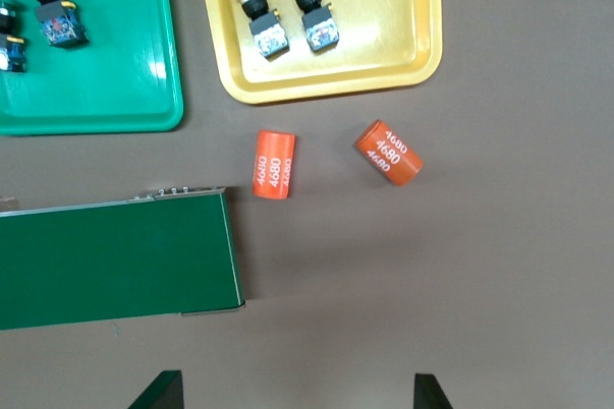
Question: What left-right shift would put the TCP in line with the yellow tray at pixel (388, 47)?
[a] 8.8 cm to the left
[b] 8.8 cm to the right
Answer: [b]

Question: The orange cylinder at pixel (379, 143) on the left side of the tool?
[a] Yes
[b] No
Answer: [b]

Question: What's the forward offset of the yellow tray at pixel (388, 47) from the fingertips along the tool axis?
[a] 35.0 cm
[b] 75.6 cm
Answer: [a]

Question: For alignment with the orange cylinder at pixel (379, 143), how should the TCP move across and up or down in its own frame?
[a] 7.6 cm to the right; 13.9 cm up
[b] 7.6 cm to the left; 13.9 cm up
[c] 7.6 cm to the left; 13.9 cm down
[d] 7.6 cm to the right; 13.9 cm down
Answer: [a]

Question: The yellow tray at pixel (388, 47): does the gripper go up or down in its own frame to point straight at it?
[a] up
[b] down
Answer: [a]

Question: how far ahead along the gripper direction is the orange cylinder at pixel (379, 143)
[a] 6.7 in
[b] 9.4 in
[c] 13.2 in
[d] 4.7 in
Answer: [c]

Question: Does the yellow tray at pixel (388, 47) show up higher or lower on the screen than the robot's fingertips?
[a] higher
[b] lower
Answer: [a]

